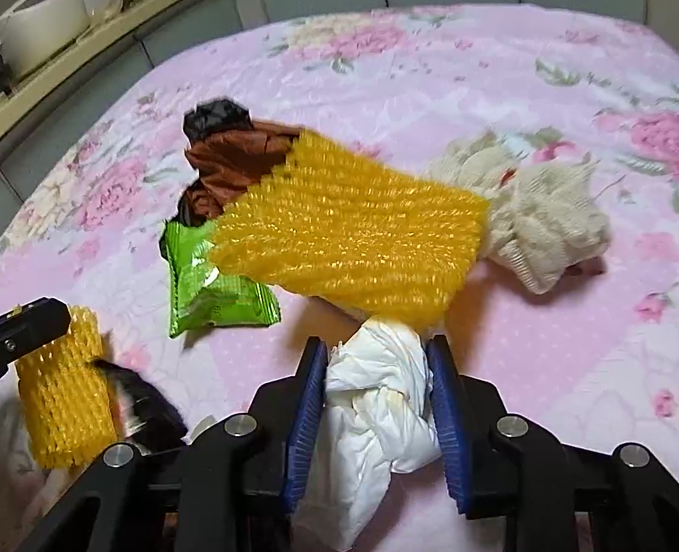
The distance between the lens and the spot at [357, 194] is 13.2 cm.
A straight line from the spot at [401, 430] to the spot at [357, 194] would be 7.4 cm long.
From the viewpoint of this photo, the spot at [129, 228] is 25.7 cm away.
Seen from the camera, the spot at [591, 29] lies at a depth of 29.2 cm.
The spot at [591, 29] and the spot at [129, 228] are 44.5 cm apart.
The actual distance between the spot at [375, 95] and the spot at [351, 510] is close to 26.4 cm.
